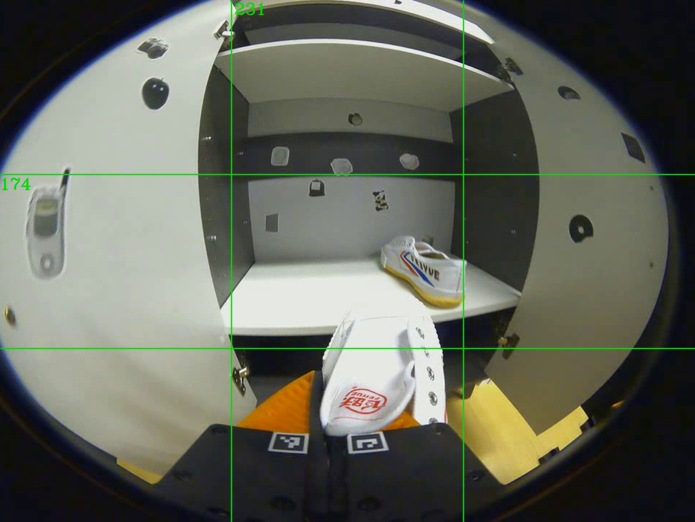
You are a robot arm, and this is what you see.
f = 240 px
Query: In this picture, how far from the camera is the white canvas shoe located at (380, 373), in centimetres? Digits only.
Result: 11.1
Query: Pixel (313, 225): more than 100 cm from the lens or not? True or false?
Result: false
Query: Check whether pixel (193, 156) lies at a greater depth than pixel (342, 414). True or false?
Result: true
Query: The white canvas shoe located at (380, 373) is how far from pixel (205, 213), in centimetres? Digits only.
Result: 27.8
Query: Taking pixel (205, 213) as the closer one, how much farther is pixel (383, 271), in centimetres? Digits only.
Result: 20.3
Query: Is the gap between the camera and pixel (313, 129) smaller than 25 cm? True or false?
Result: false
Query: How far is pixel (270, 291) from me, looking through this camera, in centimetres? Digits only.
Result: 36.0
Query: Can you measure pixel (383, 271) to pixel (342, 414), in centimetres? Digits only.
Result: 37.7
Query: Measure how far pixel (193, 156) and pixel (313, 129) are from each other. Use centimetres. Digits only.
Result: 33.4
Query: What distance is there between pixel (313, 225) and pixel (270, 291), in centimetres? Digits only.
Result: 21.5
